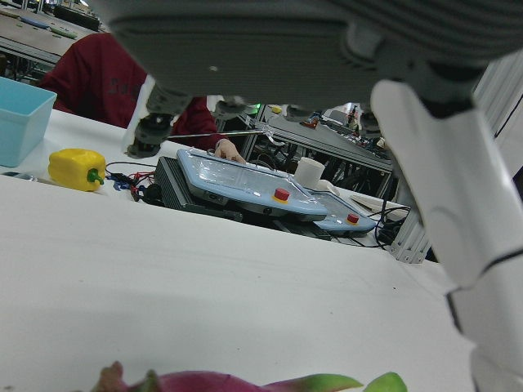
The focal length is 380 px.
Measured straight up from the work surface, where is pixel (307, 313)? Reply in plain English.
It's 0.0 cm up.
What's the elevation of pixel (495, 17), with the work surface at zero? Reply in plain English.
It's 26.2 cm up.
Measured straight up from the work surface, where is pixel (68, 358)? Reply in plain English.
Its height is 0.0 cm.
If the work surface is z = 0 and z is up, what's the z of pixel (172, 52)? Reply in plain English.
Its height is 23.7 cm.
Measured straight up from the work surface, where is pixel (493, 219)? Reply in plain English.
Its height is 23.1 cm.
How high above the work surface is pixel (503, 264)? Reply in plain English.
It's 22.4 cm up.
